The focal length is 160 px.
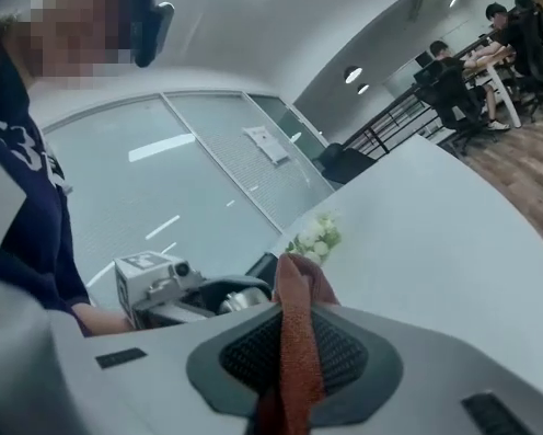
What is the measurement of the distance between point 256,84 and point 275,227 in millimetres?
2430

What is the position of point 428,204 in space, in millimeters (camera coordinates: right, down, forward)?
(276, -26, 217)

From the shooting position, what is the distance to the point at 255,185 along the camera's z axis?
133.3 centimetres

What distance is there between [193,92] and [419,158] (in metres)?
1.999

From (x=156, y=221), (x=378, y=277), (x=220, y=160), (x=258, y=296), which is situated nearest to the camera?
(x=258, y=296)

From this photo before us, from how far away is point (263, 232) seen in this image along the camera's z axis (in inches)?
46.49

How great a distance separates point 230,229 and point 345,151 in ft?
3.738

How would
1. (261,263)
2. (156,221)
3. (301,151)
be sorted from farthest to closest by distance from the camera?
(301,151) > (156,221) > (261,263)

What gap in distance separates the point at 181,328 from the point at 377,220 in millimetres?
387

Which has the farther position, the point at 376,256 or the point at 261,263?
the point at 261,263

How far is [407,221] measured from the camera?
23.9 centimetres

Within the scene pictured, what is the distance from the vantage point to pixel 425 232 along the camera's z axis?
0.187 meters

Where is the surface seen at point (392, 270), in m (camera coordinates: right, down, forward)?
(0.172, 0.076, 0.194)

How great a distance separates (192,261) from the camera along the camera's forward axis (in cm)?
86.3

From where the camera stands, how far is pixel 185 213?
96.1cm

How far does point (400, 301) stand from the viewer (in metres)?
0.147

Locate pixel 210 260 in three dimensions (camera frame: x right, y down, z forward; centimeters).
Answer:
(-34.8, 23.9, 91.7)

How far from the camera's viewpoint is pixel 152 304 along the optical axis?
156 mm

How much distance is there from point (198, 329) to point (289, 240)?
2.664 feet

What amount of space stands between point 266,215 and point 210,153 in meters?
0.639

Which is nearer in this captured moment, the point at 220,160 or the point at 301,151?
the point at 220,160

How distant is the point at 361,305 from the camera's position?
0.191m
